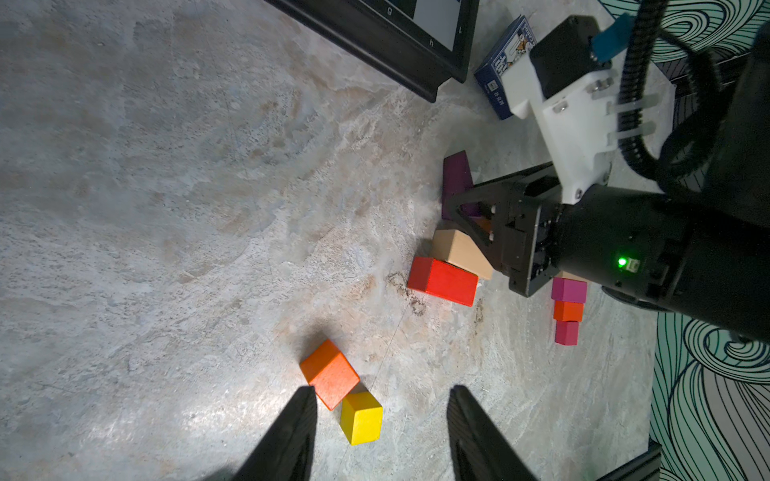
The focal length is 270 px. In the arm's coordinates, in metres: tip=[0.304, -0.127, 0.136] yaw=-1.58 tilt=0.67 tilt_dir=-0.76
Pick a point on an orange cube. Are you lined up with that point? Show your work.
Orange cube: pixel (327, 369)
Spot straight below the gripper: (301, 315)
Error right in the image ≈ 0.012 m
Error up in the image ≈ -0.031 m
Image right, in the arm's axes = (cos(yaw), sin(yaw)) = (cos(-1.58), sin(-1.58)) = (-0.009, -1.000)
Image up, in the arm's axes = (-sin(yaw), cos(yaw)) = (1.000, -0.009)
Move = error right · image right + error up · image up = 0.012 · (-0.009, -1.000) + (-0.031) · (1.000, -0.009) = (-0.031, -0.012) m
Goal = tip + move = (0.304, -0.127) + (-0.031, -0.012) = (0.273, -0.139) m
Distance to move = √((-0.031)² + (-0.012)²) = 0.033 m
Lined up (within 0.02 m)? 0.033 ≥ 0.02, so no
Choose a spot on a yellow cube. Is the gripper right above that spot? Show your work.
Yellow cube: pixel (362, 409)
Spot straight below the gripper: (301, 315)
Error right in the image ≈ 0.042 m
Error up in the image ≈ -0.069 m
Image right, in the arm's axes = (cos(yaw), sin(yaw)) = (cos(-1.58), sin(-1.58)) = (-0.009, -1.000)
Image up, in the arm's axes = (-sin(yaw), cos(yaw)) = (1.000, -0.009)
Move = error right · image right + error up · image up = 0.042 · (-0.009, -1.000) + (-0.069) · (1.000, -0.009) = (-0.069, -0.041) m
Goal = tip + move = (0.304, -0.127) + (-0.069, -0.041) = (0.235, -0.168) m
Distance to move = √((-0.069)² + (-0.041)²) = 0.080 m
Lined up (within 0.02 m)? 0.080 ≥ 0.02, so no
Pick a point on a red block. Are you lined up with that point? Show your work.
Red block: pixel (439, 279)
Spot straight below the gripper: (301, 315)
Error right in the image ≈ 0.116 m
Error up in the image ≈ 0.022 m
Image right, in the arm's axes = (cos(yaw), sin(yaw)) = (cos(-1.58), sin(-1.58)) = (-0.009, -1.000)
Image up, in the arm's axes = (-sin(yaw), cos(yaw)) = (1.000, -0.009)
Move = error right · image right + error up · image up = 0.116 · (-0.009, -1.000) + 0.022 · (1.000, -0.009) = (0.021, -0.116) m
Goal = tip + move = (0.304, -0.127) + (0.021, -0.116) = (0.325, -0.243) m
Distance to move = √(0.021² + (-0.116)²) = 0.118 m
Lined up (within 0.02 m)? 0.118 ≥ 0.02, so no
